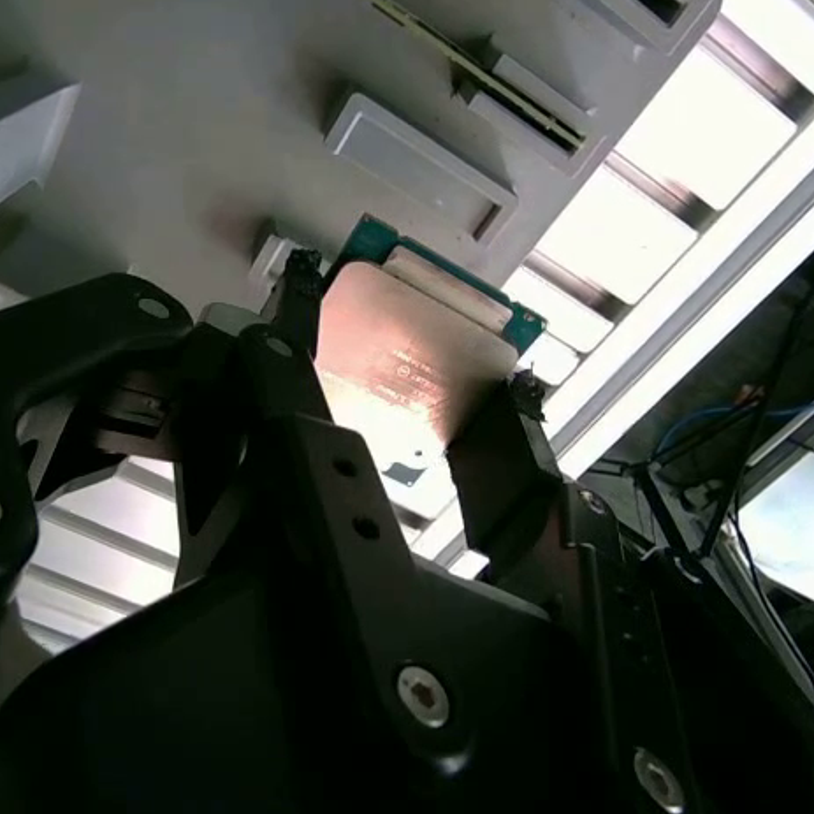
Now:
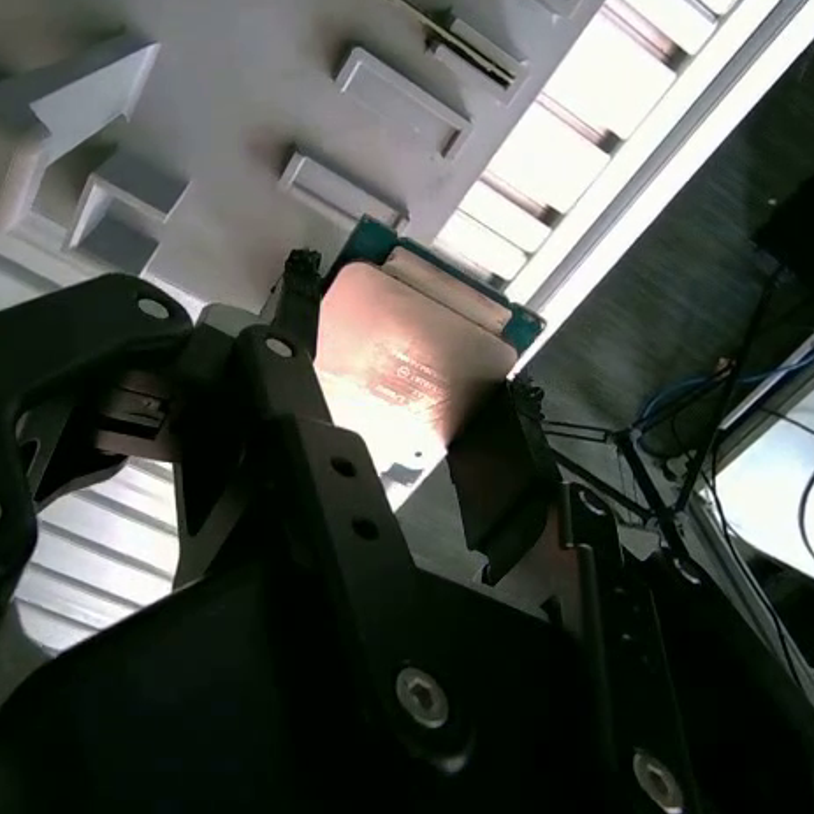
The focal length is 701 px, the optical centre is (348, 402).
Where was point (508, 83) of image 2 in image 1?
[575, 147]
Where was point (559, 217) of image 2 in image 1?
[624, 308]
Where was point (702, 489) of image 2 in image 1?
[724, 525]
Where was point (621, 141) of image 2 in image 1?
[714, 213]
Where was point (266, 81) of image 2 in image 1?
[230, 137]
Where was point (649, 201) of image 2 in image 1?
[746, 290]
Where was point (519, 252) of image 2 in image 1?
[570, 352]
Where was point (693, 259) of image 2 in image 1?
hidden
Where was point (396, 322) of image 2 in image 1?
moved
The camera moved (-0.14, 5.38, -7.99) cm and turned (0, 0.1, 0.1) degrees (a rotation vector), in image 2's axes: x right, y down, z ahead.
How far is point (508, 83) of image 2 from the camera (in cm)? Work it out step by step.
Match in image 1: (575, 147)
Lens distortion: small
Without the rotation = (575, 147) rotated by (0, -0.1, -0.1) degrees = (573, 147)
Shift in x = 573 − 508 = 65 px
Pixels from centre = 573 − 348 = 225 px
Depth = (focal length × move right − pixels from centre × move ahead) ÷ shift = (701 × (-0.14) − 225 × (-7.99)) ÷ 65 = (-98.14 − (-1797.75)) ÷ 65 = 1699.61 ÷ 65 = 26.1 cm
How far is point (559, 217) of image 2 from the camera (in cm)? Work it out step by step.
Match in image 1: (624, 308)
Lens distortion: small
Without the rotation = (624, 308) rotated by (0, -0.1, -0.1) degrees = (622, 308)
Shift in y = 308 − 217 = 91 px
Pixels from centre = 308 − 402 = -94 px
Depth = (focal length × move down − pixels from centre × move ahead) ÷ shift = (701 × 5.38 − (-94) × (-7.99)) ÷ 91 = (3771.38 − 751.06) ÷ 91 = 3020.32 ÷ 91 = 33.2 cm
